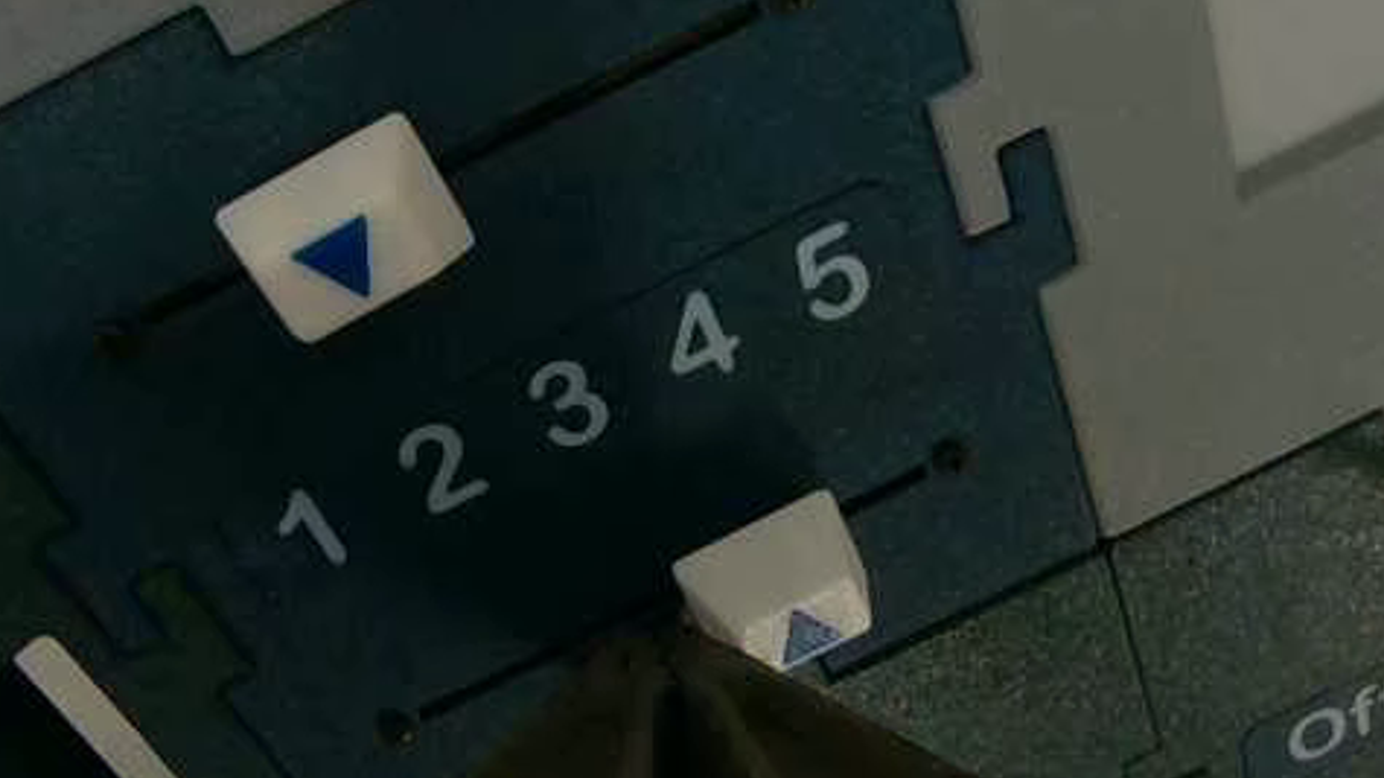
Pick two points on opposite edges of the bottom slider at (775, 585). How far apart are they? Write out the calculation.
Physical size: about 1.6 cm
Edges: (746, 525), (813, 660)
Apparent size = sqrt((813 - 746)^2 + (660 - 525)^2) = 151 px
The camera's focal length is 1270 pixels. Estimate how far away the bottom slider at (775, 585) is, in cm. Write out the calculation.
Depth = focal length * physical size / apparent size = 1270 * 1.6 / 151 = 13.5 cm
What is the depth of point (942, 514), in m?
0.145
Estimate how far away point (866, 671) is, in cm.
15.4
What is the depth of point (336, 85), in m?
0.111
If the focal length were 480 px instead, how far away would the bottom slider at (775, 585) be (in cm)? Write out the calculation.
Depth = focal length * physical size / apparent size = 480 * 1.6 / 151 = 5.1 cm
